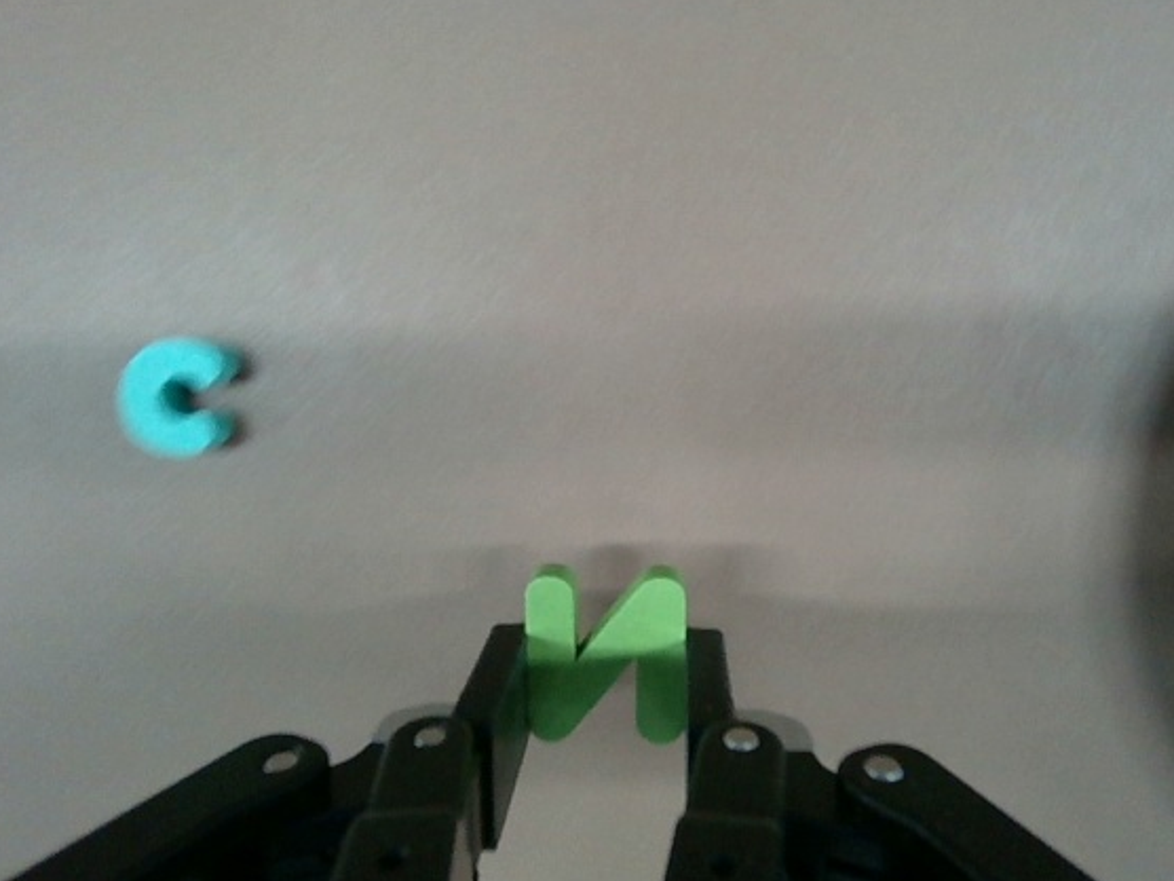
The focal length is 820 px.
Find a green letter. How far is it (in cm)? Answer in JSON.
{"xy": [598, 649], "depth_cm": 15.0}
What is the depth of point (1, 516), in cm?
18.7
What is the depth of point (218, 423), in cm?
17.9
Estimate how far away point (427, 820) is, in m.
0.092
